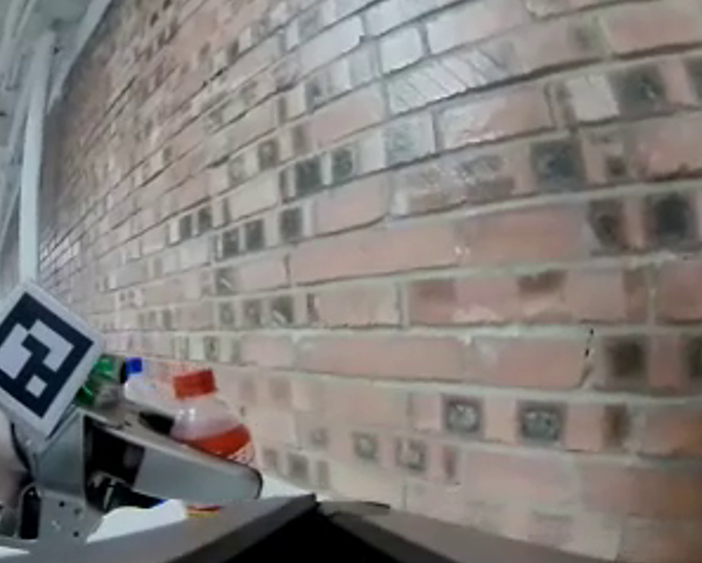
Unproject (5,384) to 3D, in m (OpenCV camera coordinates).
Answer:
(-0.189, 0.053, 0.140)

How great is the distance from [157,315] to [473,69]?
30.56 inches

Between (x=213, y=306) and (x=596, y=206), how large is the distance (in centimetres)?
58.7

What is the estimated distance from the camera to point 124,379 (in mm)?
232

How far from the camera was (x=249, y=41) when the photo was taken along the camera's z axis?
57.1 cm

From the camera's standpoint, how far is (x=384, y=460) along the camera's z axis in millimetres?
416

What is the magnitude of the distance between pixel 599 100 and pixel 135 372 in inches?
21.77

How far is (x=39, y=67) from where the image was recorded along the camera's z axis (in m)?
1.286

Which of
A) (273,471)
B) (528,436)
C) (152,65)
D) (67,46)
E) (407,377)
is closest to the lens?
(528,436)

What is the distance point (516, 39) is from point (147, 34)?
3.344ft

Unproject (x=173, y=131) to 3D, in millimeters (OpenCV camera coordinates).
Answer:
(-387, -343, 718)

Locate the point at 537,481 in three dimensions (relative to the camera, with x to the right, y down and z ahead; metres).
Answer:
(0.196, 0.199, 0.313)

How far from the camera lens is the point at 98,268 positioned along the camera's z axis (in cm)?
103.4

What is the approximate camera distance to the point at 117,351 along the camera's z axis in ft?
3.079

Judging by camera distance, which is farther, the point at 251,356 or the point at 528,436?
the point at 251,356

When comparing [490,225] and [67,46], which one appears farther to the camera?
[67,46]

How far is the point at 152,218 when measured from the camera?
0.773 m

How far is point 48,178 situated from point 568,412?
8.088 feet

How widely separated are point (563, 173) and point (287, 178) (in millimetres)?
359

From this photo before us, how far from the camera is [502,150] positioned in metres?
0.346

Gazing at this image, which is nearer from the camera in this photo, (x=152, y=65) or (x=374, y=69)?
(x=374, y=69)

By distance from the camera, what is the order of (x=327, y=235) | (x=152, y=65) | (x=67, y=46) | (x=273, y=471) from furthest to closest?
1. (x=67, y=46)
2. (x=152, y=65)
3. (x=273, y=471)
4. (x=327, y=235)

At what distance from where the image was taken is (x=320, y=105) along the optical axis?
47.9 centimetres
